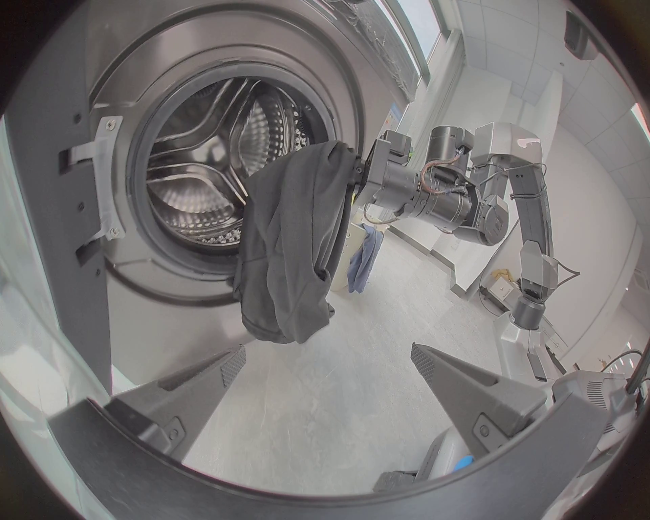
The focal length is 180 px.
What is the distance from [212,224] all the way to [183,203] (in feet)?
0.375

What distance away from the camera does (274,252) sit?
7.61 inches

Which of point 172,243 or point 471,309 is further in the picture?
point 471,309

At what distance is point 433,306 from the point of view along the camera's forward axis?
1152 millimetres

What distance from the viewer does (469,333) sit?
103.9 cm

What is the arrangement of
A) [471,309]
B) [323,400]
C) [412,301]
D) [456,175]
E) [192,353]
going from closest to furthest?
[456,175] < [192,353] < [323,400] < [412,301] < [471,309]

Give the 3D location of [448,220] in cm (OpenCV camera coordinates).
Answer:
(15.0, -4.8, 18.5)

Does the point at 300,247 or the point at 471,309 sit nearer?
the point at 300,247

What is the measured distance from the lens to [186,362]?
318 mm

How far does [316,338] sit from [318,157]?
0.591m

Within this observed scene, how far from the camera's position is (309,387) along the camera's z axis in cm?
44.6

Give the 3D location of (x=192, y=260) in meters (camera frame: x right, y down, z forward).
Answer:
(-0.197, 0.001, 0.224)

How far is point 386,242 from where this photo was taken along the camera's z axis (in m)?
1.999

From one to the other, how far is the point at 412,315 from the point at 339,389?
686mm

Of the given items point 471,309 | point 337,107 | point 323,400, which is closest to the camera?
point 337,107

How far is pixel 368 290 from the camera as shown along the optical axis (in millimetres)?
1001

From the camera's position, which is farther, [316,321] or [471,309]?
[471,309]

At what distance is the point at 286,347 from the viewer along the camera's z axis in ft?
1.749

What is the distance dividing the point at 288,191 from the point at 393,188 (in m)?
0.110

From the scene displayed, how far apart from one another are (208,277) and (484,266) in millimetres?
2153

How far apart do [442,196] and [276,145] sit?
1.699 ft

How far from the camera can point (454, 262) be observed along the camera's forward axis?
2.274 metres

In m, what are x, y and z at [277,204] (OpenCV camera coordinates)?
(-0.052, -0.060, 0.183)
